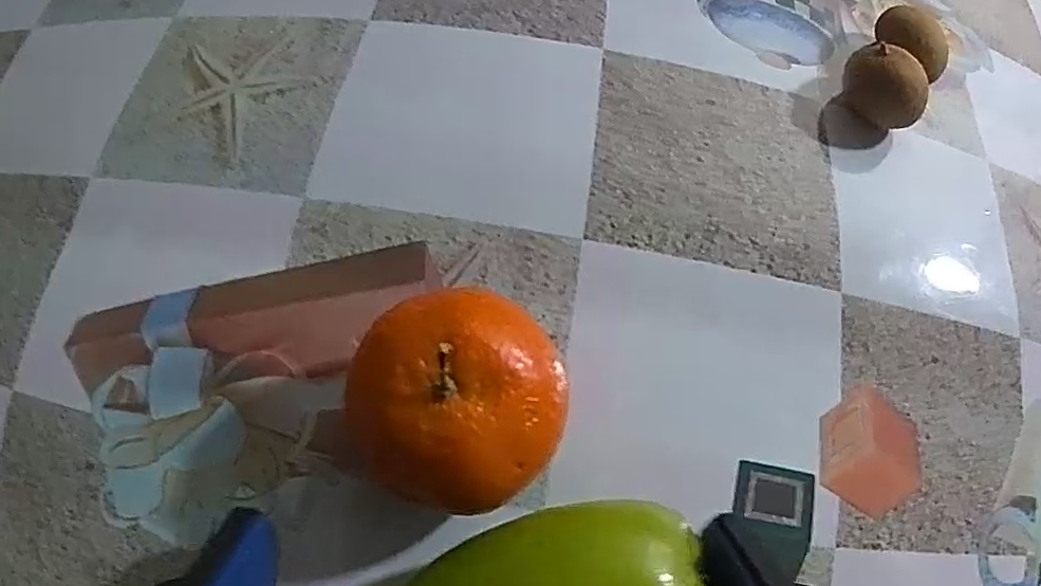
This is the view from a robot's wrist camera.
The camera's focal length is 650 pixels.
1. Please work out how wide the orange seen at (453,385) is.
3.8 cm.
